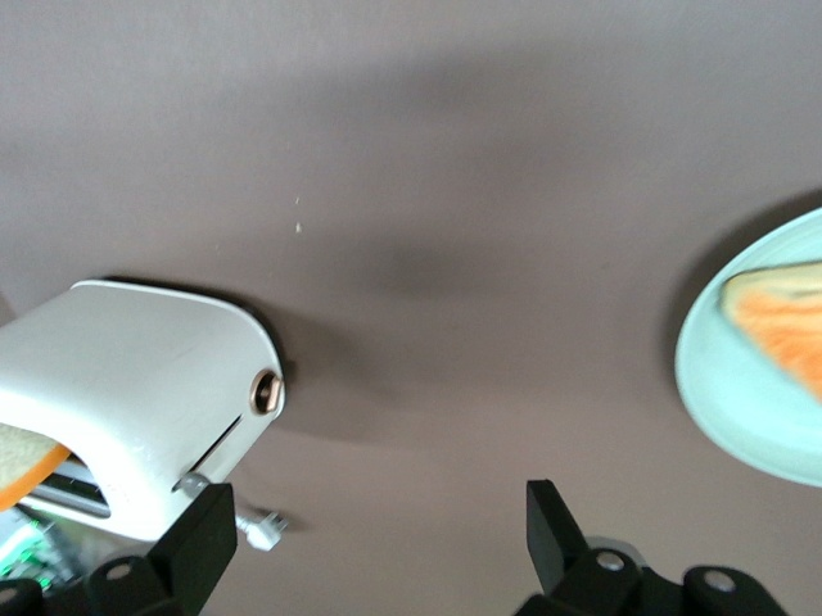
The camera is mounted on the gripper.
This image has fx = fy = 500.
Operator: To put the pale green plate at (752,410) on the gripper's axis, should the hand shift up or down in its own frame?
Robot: It's down in the gripper's frame.
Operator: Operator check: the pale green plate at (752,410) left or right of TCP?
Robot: Right, no doubt.
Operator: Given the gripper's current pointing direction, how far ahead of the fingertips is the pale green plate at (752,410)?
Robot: 6.3 in.
